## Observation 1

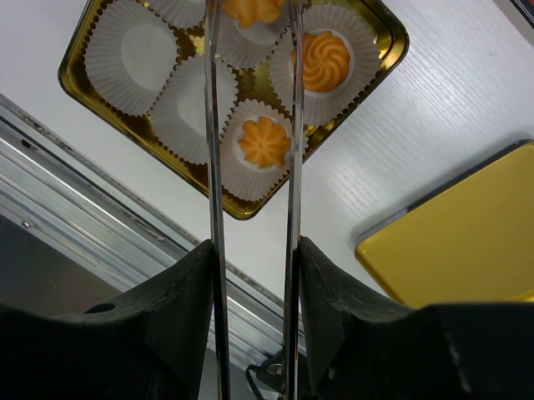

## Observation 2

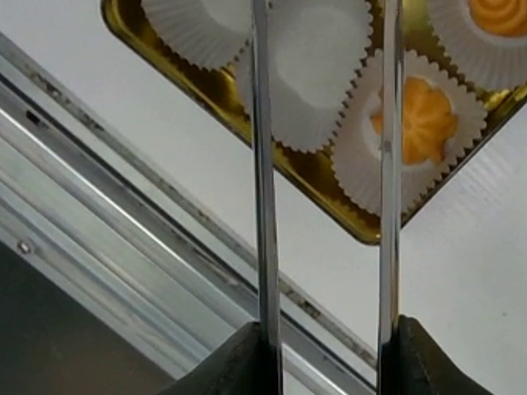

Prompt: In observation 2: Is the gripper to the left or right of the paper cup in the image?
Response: left

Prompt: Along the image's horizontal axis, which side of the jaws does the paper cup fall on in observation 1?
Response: left

